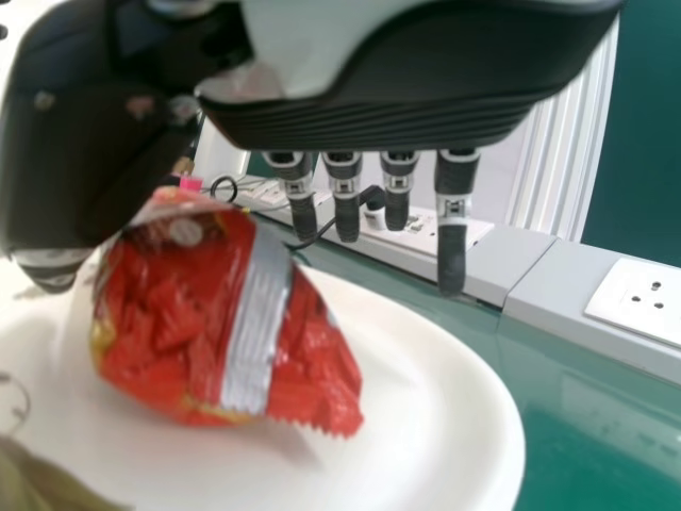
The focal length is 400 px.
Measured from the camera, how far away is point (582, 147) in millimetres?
372

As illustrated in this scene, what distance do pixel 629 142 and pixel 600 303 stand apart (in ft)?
0.545

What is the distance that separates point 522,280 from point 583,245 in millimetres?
80

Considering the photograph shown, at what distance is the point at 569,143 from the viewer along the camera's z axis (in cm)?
38.3

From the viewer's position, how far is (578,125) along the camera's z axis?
37.3cm

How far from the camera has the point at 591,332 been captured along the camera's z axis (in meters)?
0.290

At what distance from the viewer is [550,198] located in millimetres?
405

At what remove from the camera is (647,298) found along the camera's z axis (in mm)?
284

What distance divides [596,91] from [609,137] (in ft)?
0.172

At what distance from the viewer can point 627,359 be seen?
267mm

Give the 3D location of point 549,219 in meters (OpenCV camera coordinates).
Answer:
(0.202, -0.039, 0.408)

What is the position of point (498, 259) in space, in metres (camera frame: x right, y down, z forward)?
(0.137, 0.003, 0.393)

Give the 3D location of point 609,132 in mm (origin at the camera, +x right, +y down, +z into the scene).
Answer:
(246, -124, 348)

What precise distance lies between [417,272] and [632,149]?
0.827ft

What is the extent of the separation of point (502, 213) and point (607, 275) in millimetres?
157

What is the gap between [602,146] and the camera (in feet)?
1.166

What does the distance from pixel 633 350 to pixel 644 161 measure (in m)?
0.184

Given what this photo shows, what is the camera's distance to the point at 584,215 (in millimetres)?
376
